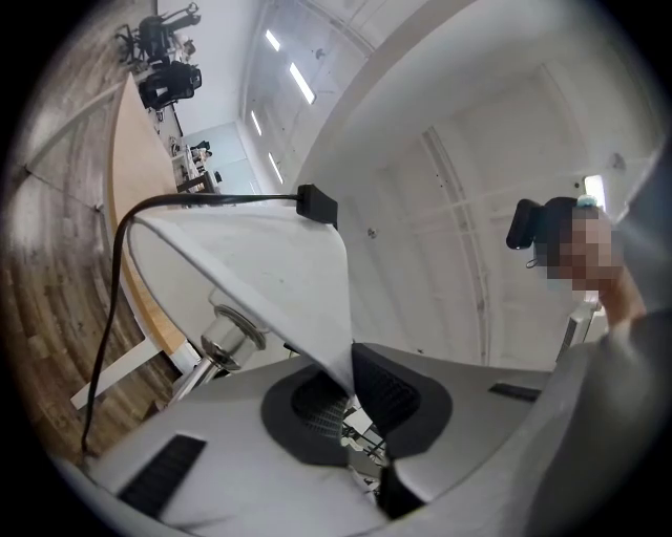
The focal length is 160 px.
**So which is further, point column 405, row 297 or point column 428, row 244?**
point column 405, row 297

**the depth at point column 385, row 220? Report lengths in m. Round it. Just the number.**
3.0

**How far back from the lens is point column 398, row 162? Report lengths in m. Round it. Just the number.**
2.1

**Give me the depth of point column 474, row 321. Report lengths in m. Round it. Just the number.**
2.3

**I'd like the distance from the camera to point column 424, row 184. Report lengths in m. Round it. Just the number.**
2.0

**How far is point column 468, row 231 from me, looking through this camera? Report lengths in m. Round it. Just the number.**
1.7

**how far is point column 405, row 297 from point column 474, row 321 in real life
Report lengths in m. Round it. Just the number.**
1.6

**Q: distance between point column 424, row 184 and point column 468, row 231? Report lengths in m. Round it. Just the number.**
0.9

